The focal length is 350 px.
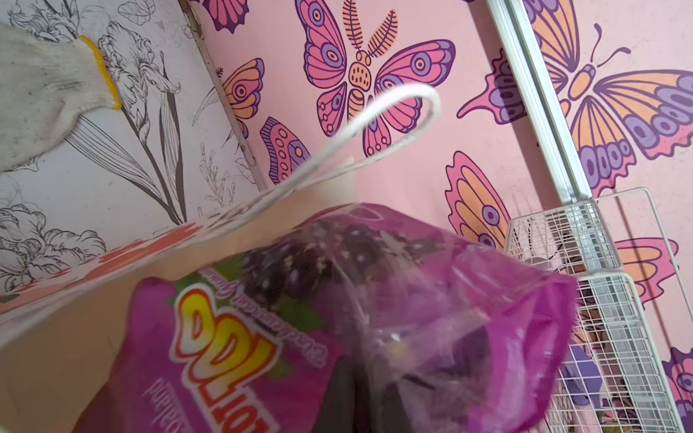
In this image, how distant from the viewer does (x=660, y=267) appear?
380 mm

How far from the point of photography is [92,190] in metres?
0.36

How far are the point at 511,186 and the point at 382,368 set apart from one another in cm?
38.5

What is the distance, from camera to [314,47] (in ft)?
1.52

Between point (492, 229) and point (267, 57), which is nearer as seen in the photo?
point (492, 229)

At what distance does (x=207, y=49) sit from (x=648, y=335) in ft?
2.17

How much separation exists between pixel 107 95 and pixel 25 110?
0.07 meters

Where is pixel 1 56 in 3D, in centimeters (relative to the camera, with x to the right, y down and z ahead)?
(-30.7, -13.5, 31.1)

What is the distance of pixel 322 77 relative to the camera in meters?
0.47

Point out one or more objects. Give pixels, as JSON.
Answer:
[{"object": "handle", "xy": [434, 110]}, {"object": "bag", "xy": [21, 359]}]

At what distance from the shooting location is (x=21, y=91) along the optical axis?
318 millimetres

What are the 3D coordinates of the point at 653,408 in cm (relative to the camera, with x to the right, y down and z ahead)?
(33.0, 19.0, 38.9)

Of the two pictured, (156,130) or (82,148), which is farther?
(156,130)

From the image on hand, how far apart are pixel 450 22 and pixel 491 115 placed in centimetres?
11.2

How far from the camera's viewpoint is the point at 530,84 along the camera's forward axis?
339mm

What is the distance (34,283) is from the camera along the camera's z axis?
0.986 feet

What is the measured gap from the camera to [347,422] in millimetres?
75

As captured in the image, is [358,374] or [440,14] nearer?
[358,374]
